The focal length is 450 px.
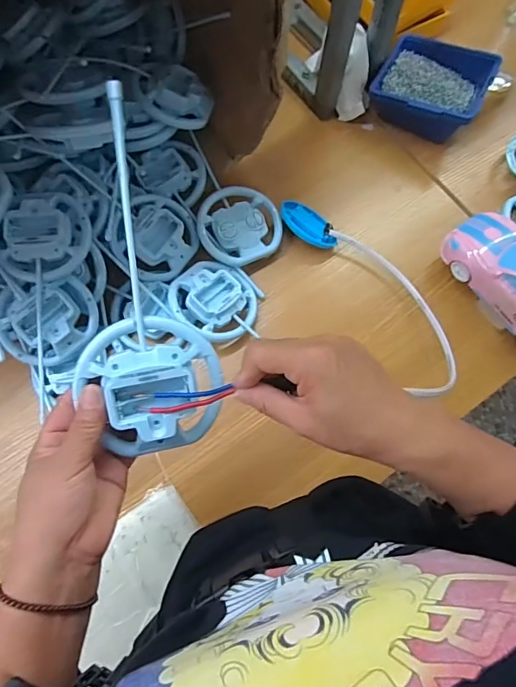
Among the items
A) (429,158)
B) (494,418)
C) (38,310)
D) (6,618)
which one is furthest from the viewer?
(494,418)

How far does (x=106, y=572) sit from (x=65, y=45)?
615 mm

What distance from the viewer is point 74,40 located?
1.832 ft

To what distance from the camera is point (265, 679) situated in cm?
15.8

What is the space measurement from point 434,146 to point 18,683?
69.6cm

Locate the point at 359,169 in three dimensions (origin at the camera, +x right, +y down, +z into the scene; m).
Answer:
(0.145, -0.247, 0.645)

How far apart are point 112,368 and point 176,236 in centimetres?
26.9

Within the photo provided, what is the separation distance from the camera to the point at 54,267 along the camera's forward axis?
1.625 feet

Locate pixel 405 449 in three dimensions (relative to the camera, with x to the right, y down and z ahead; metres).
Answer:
(0.088, 0.064, 0.271)

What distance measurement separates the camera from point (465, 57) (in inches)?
23.15

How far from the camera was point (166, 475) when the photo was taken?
0.502 metres

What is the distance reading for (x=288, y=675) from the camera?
0.158 m

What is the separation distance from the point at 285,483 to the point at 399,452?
9.92 inches

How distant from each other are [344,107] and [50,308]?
46.6cm

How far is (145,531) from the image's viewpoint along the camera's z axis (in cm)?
48.4

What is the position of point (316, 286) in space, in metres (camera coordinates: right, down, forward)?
(0.074, -0.073, 0.581)

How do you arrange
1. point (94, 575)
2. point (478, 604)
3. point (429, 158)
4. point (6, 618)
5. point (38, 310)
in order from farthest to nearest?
point (429, 158) → point (38, 310) → point (94, 575) → point (6, 618) → point (478, 604)

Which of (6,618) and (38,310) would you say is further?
(38,310)

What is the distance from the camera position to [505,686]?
0.139m

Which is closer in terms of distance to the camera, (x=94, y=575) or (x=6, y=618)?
(x=6, y=618)

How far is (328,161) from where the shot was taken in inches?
25.62

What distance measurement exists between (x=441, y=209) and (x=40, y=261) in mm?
493

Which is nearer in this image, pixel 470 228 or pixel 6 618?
pixel 6 618
